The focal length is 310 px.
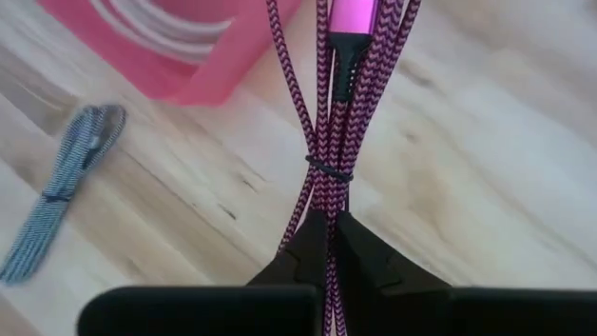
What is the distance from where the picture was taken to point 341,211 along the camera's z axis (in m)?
0.103

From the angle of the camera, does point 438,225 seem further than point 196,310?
Yes

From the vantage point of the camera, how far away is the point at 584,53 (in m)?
0.205

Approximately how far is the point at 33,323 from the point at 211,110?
0.234m

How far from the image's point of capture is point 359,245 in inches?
3.01

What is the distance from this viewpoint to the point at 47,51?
26.0 centimetres

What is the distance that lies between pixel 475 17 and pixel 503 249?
0.533 feet

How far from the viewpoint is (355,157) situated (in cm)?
10.2

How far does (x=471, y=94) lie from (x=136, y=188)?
0.857 ft

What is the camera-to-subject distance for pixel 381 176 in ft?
0.729

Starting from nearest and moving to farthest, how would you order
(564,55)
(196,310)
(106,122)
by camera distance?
(196,310)
(564,55)
(106,122)

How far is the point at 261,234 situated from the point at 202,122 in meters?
0.098

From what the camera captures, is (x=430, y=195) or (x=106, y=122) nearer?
(x=430, y=195)

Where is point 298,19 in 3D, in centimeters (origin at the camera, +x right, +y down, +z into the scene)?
(0.0, -11.0, 23.1)

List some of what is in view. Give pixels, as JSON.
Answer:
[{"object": "tie", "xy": [325, 204]}]

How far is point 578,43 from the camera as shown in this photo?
206mm

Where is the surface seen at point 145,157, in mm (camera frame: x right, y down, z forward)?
(-122, -8, 246)

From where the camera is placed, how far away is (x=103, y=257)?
25.0 cm
